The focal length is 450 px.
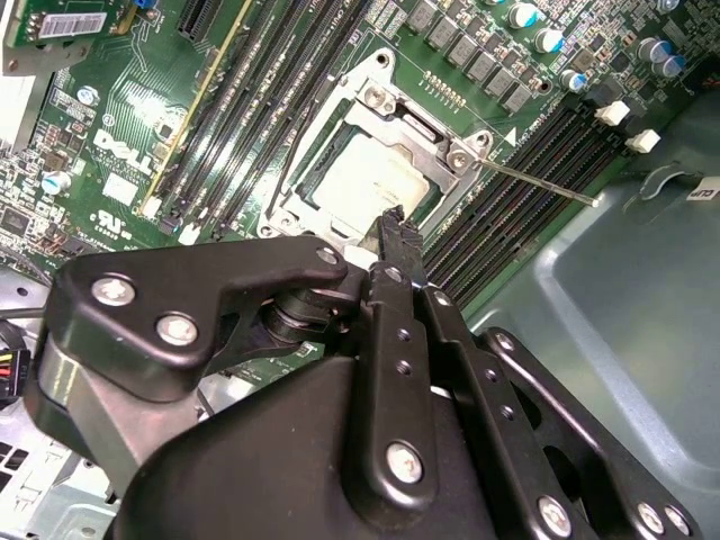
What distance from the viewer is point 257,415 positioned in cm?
6.7

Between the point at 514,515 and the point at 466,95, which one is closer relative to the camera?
the point at 514,515

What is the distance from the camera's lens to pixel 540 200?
209 millimetres

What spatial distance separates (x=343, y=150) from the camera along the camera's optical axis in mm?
192

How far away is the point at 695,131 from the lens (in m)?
0.185

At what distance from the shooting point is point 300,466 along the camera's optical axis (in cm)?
6.3

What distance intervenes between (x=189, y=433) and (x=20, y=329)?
0.267 meters

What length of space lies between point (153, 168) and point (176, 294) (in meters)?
0.150

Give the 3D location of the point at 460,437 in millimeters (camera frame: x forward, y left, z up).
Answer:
(84, -19, -32)

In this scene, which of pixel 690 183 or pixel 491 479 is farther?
pixel 690 183

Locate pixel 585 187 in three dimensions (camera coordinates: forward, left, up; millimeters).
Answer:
(205, -105, 37)

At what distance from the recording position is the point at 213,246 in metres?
0.093

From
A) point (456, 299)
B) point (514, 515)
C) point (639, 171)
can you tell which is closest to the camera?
point (514, 515)

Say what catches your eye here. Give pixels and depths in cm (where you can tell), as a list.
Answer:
- cpu (377, 181): 19.9 cm
- thin locking lever (540, 183)

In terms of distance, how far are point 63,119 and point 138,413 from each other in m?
0.180

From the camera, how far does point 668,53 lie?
0.570 ft

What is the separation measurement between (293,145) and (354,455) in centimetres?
15.7

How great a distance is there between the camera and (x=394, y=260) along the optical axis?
140 millimetres
